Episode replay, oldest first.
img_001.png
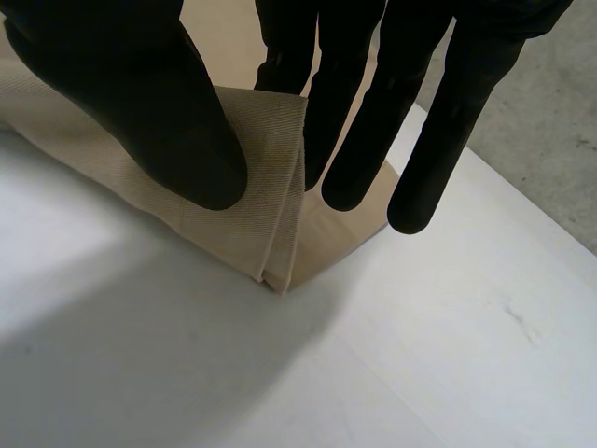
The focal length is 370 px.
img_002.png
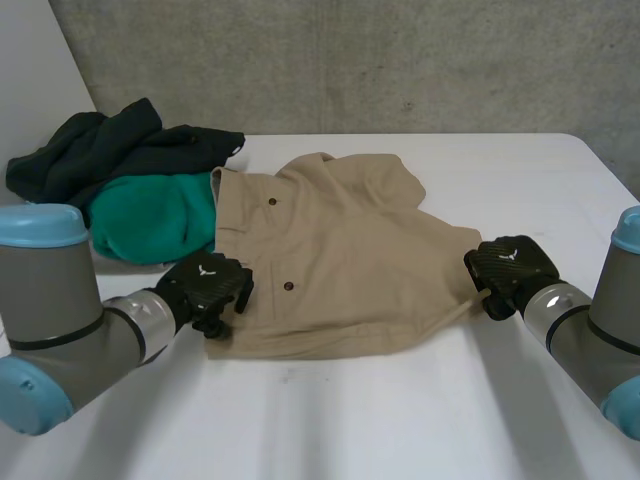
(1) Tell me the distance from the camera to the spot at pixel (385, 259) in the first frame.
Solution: 24.1 centimetres
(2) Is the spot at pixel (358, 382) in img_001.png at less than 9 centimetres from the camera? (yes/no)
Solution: No
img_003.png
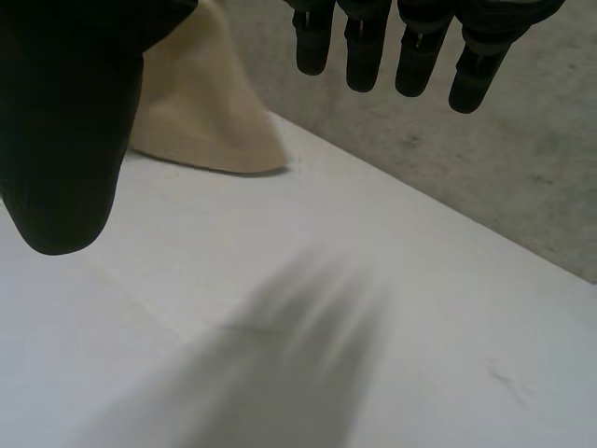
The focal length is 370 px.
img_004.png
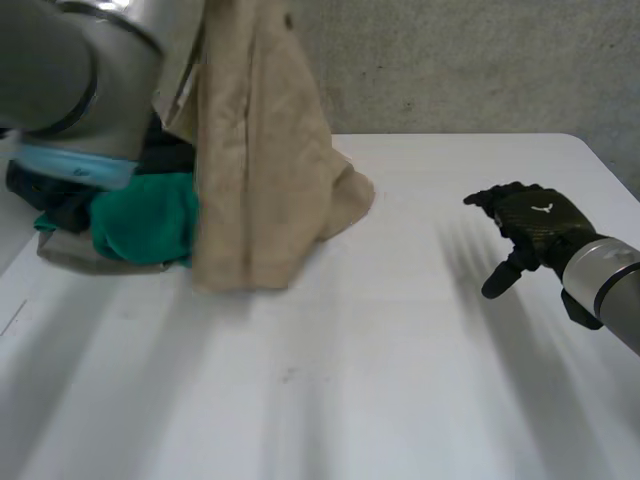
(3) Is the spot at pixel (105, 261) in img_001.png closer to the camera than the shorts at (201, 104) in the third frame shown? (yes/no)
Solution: Yes
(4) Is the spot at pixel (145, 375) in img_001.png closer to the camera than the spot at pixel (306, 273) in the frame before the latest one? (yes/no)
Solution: Yes
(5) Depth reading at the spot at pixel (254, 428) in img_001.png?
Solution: 13.0 centimetres
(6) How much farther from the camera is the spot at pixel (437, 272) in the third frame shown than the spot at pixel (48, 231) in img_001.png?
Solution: 27.2 centimetres
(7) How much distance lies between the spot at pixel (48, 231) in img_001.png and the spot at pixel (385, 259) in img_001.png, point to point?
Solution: 18.5 centimetres
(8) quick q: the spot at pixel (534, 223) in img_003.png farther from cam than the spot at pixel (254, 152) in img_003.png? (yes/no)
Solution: Yes
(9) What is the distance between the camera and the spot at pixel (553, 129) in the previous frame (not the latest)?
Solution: 55.2 centimetres
